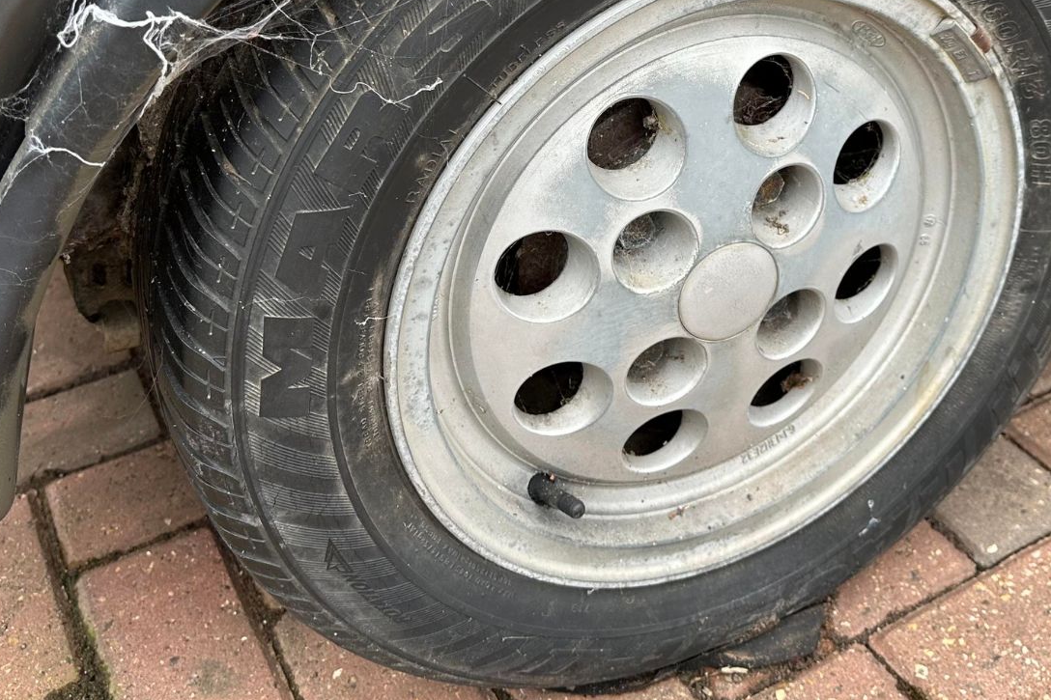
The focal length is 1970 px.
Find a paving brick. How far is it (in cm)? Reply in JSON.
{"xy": [1043, 630], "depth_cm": 102.0}
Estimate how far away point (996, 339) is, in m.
1.024
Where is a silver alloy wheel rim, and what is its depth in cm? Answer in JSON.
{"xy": [702, 269], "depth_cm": 90.9}
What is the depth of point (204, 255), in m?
0.810
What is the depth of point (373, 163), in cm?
79.6
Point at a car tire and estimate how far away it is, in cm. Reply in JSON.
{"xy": [546, 126], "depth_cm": 84.7}
